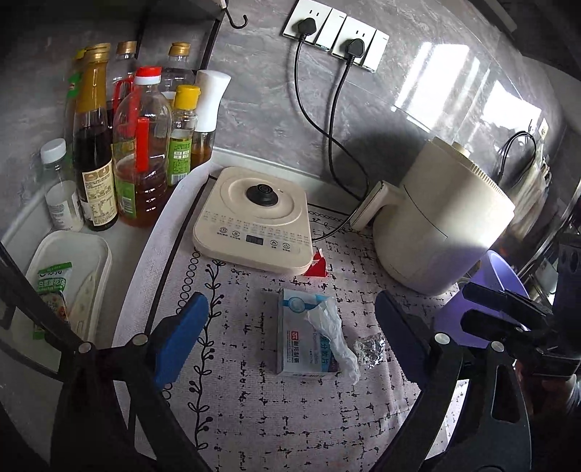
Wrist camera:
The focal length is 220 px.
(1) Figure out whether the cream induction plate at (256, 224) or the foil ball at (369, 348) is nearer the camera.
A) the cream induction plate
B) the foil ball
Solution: B
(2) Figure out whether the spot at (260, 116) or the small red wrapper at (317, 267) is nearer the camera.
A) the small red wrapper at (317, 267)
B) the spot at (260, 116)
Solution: A
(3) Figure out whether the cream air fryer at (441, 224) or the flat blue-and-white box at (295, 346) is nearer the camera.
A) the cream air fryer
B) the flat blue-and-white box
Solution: B
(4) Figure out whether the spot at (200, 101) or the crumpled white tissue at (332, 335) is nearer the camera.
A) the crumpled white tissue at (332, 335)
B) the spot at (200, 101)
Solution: A
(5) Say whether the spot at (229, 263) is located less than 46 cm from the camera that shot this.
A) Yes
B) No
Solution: A
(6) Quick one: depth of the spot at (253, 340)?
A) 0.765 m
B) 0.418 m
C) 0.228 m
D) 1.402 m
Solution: C
